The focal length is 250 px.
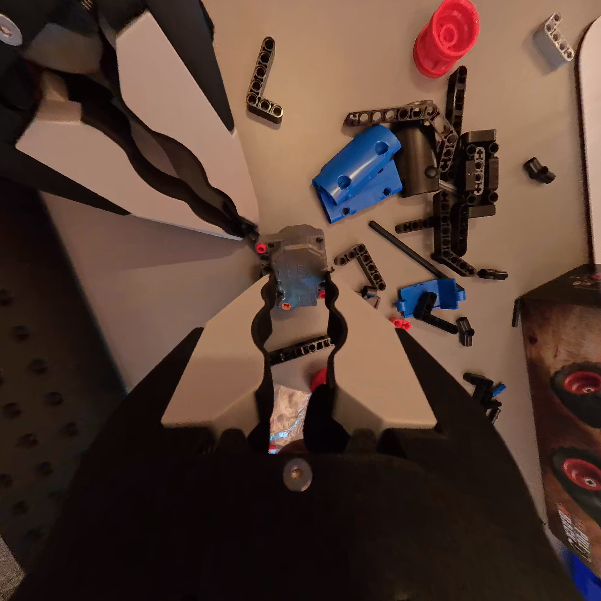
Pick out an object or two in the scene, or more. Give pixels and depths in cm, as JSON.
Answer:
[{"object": "motor block", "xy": [301, 257], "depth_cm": 13.8}]

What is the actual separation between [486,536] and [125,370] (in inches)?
8.06

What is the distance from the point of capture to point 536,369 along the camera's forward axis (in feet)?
0.72

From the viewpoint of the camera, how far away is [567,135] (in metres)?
0.20

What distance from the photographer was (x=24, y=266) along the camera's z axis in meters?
0.14

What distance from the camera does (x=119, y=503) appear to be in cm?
4.8

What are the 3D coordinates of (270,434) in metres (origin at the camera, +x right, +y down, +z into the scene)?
(-0.023, 0.105, 0.197)

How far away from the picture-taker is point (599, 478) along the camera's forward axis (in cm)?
19.4

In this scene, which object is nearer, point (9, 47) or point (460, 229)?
point (9, 47)

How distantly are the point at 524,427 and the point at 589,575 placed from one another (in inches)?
6.73

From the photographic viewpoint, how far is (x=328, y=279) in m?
0.12

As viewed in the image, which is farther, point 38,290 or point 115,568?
point 38,290

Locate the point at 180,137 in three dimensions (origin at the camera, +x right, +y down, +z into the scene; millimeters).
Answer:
(-49, -66, 102)

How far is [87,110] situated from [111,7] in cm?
3.3

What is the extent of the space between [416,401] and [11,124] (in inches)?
5.95

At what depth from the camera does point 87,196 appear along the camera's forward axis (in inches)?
4.22

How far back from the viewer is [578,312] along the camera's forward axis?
0.572 feet

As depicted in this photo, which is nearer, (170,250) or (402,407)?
(402,407)
